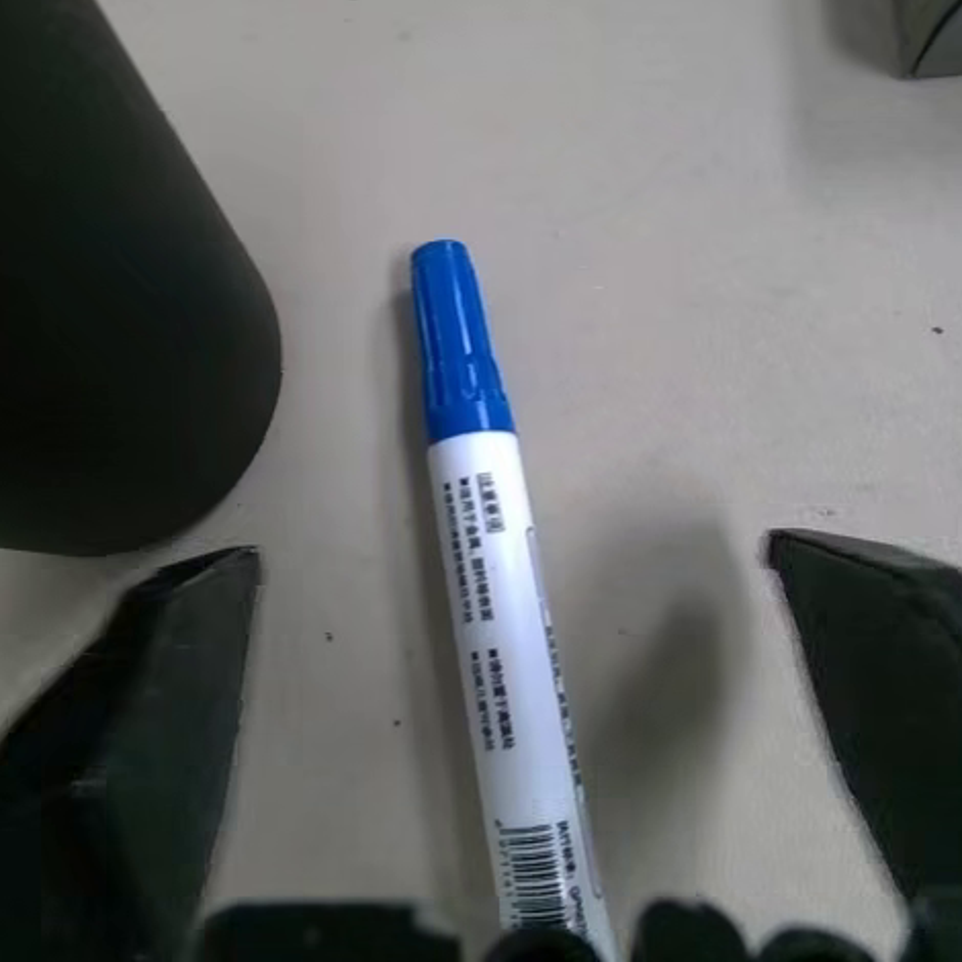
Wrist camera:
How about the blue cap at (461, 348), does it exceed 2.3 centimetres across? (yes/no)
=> No.
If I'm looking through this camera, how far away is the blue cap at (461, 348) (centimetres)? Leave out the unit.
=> 12.1
